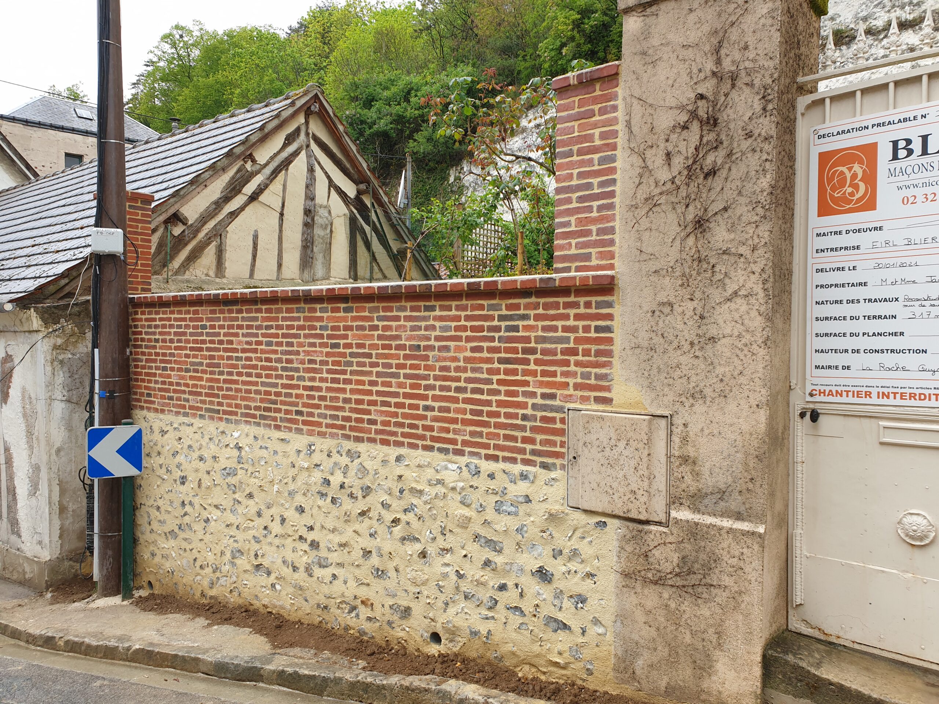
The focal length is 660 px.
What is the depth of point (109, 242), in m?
6.031
